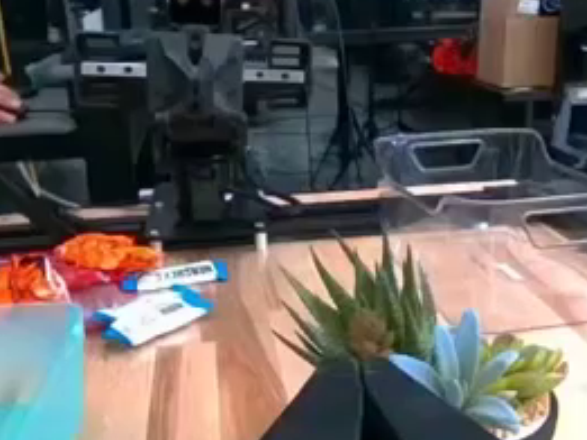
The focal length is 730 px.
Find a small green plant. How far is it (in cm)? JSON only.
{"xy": [374, 322], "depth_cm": 33.6}
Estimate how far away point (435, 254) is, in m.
0.573
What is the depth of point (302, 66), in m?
0.593
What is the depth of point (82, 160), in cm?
119.4
